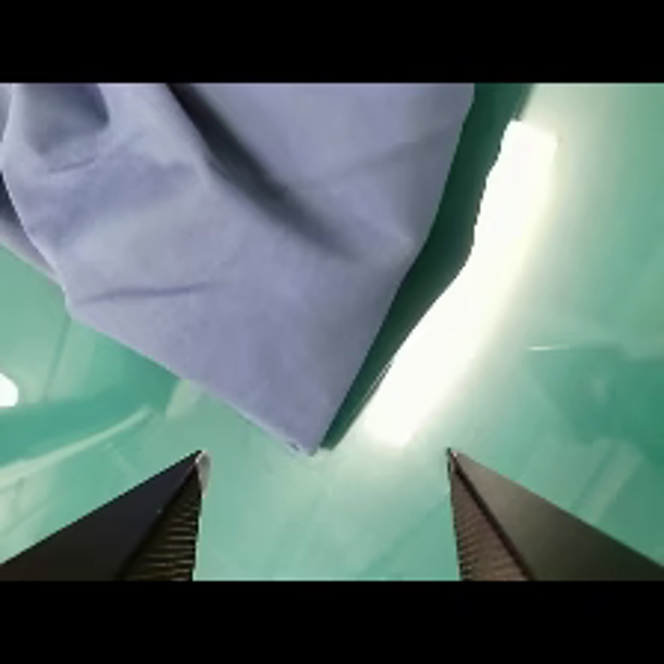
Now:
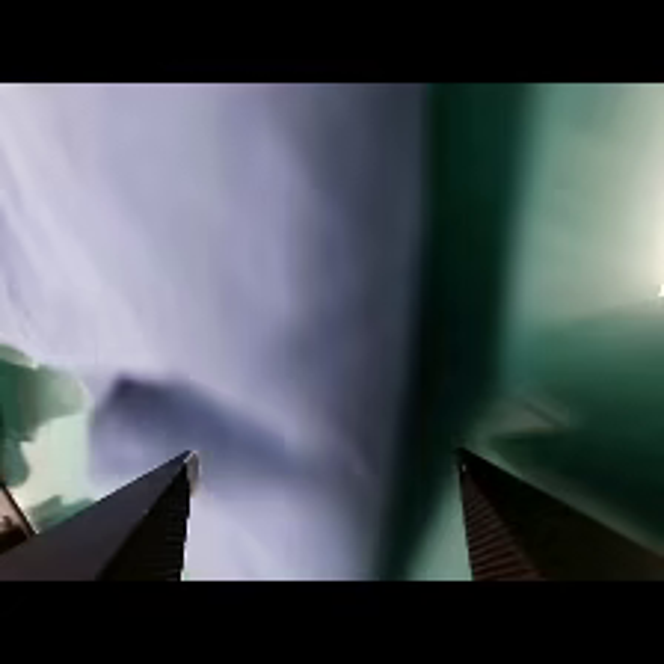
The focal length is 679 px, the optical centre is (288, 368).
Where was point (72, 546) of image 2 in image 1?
on the gripper
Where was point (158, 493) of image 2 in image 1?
on the gripper
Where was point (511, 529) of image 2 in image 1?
on the gripper
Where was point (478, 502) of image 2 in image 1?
on the gripper
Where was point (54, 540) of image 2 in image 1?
on the gripper
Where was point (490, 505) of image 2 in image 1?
on the gripper
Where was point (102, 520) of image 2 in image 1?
on the gripper
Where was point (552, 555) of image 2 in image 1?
on the gripper
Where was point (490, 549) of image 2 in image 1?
on the gripper
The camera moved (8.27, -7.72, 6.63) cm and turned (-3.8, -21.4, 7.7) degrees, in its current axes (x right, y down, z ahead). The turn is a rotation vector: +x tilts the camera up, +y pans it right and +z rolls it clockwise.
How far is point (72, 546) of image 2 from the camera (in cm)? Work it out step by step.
In image 1: it moves with the camera, so can't triangulate
Depth by eye ≈ 11.3 cm
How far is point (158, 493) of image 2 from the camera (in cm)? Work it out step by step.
In image 1: it moves with the camera, so can't triangulate
Depth by eye ≈ 13.9 cm
